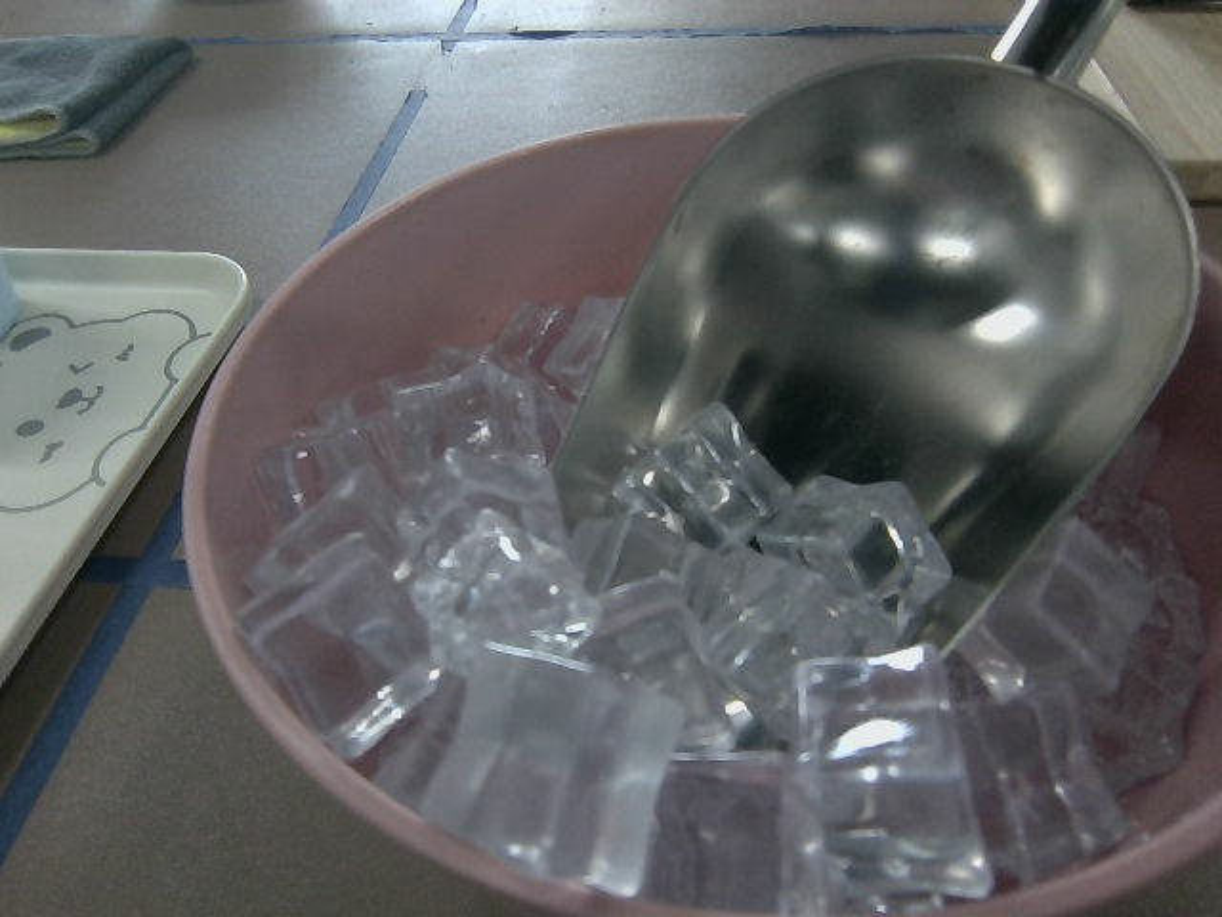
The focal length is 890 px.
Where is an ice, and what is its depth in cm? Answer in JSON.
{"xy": [548, 774], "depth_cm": 13.1}
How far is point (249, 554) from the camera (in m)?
0.174
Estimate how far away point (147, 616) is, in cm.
25.3
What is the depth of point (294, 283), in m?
0.214
